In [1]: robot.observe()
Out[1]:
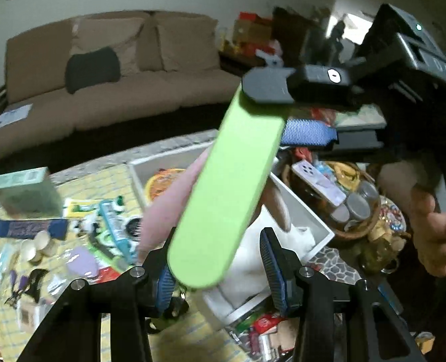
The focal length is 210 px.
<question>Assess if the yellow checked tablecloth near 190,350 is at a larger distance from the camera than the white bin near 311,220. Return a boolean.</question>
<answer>false</answer>
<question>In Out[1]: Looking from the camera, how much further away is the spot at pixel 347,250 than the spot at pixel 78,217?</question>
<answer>8.6 centimetres</answer>
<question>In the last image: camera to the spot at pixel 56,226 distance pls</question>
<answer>35.6 centimetres</answer>
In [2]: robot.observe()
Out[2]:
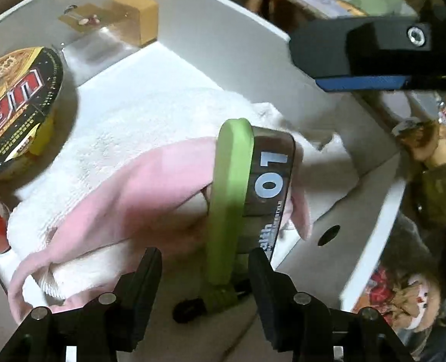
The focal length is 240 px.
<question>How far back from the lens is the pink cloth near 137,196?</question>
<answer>14.3 centimetres</answer>
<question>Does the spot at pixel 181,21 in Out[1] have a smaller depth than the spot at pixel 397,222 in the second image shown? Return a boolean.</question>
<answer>false</answer>
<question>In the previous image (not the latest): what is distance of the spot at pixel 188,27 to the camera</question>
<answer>128.3 centimetres</answer>
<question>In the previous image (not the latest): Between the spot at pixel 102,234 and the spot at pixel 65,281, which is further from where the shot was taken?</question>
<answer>the spot at pixel 102,234</answer>
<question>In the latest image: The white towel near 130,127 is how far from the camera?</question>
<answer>15.1 centimetres</answer>
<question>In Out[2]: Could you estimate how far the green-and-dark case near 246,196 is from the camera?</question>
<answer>13.2 centimetres</answer>
